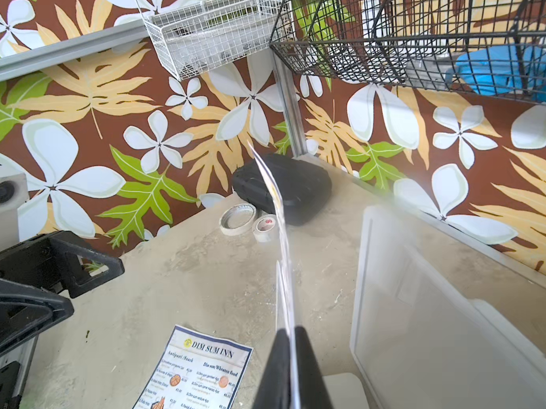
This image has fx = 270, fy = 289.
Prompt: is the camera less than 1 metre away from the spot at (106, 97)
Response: yep

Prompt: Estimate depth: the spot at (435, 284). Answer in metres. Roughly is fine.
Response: 0.17 metres

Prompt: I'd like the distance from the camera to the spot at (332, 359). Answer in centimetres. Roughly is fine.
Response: 36 centimetres

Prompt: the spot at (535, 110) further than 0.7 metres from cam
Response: nope

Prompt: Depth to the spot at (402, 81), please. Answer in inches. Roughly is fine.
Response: 10 inches

